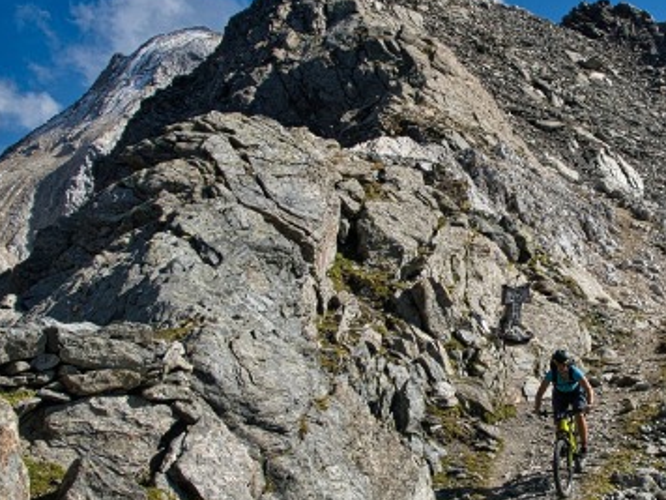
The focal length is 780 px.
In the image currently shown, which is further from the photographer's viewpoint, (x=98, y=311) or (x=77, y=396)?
(x=98, y=311)

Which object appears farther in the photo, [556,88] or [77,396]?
[556,88]

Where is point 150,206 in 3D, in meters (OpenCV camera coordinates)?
(-5.32, -1.32, 26.17)

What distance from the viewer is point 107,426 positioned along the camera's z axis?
1530 cm

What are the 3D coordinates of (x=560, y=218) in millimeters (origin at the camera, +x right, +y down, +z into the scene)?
(13106, -1890, 43591)

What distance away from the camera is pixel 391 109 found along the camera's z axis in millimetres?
45999

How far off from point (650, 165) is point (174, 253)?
50268 millimetres

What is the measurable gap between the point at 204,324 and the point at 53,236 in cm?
2093

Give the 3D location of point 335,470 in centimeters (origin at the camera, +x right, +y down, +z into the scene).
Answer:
(15, 488, 1765)

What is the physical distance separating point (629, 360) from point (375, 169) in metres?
13.6

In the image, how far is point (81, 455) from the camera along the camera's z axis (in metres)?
14.5

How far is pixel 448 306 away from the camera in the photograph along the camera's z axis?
91.3 feet

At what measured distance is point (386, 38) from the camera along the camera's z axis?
56699mm

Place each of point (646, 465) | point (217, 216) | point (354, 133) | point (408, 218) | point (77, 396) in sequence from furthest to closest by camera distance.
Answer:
point (354, 133) → point (408, 218) → point (217, 216) → point (646, 465) → point (77, 396)

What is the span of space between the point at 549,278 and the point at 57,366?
77.0 ft

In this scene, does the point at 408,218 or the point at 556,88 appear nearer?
the point at 408,218

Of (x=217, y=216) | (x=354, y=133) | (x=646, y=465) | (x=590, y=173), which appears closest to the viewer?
(x=646, y=465)

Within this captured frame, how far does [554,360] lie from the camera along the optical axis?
1966 cm

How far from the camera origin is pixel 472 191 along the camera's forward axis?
124ft

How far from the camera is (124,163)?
33950 mm

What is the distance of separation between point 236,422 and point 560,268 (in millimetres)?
23019

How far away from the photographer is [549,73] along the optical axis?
241 feet

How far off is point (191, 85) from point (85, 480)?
72.6m
